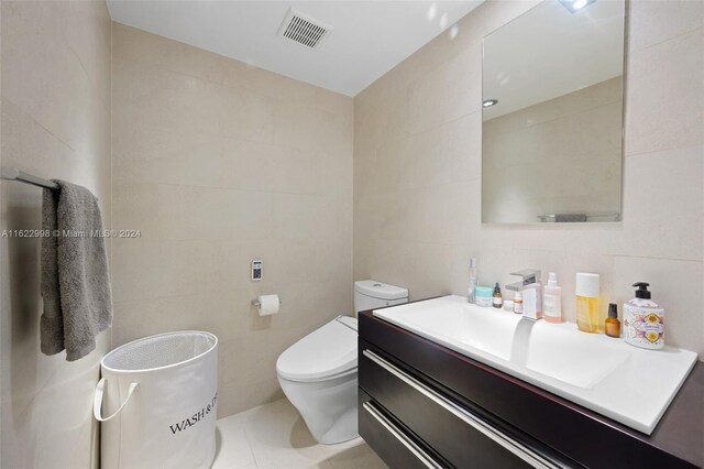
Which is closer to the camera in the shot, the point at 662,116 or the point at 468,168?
the point at 662,116

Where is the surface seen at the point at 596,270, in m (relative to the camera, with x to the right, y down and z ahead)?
(0.81, 0.12, 0.94)

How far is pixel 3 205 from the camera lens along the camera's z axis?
566 mm

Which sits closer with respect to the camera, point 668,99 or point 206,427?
point 668,99

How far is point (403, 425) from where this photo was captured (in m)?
0.95

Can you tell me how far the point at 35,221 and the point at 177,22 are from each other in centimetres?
126

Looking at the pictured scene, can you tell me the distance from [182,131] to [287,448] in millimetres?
1793

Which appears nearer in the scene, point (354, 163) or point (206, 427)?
point (206, 427)

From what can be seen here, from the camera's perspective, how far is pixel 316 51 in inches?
64.4

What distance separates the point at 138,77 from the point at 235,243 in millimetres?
983

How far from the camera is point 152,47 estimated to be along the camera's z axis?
1498 millimetres

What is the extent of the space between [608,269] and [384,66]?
1572 millimetres

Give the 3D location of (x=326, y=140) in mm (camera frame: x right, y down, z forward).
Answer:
(-186, -676, 2053)

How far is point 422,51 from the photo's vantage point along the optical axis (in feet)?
5.16

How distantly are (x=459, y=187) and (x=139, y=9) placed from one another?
173cm

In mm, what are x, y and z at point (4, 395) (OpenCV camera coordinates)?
(-630, 292, 518)

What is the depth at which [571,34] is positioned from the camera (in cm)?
102

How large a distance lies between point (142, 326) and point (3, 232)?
1102mm

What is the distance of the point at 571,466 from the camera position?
1.78ft

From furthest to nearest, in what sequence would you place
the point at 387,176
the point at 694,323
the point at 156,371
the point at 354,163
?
the point at 354,163 → the point at 387,176 → the point at 156,371 → the point at 694,323

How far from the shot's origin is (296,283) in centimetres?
192

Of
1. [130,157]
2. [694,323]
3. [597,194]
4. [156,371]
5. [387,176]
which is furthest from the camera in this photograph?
[387,176]

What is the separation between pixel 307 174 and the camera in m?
1.97
